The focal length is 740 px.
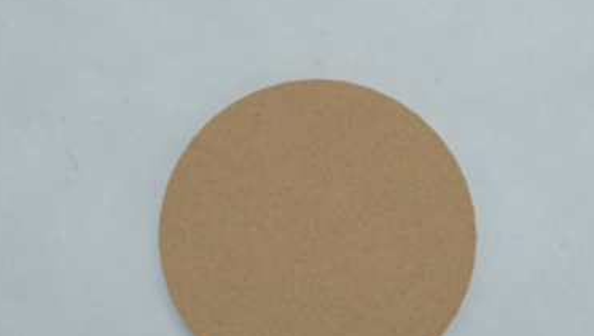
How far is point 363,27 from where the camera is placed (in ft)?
0.74

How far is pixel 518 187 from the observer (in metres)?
0.23

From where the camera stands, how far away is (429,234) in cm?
23.0

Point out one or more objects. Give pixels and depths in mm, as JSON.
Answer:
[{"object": "coaster", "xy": [317, 236], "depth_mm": 232}]

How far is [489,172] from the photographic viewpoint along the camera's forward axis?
23.0 centimetres
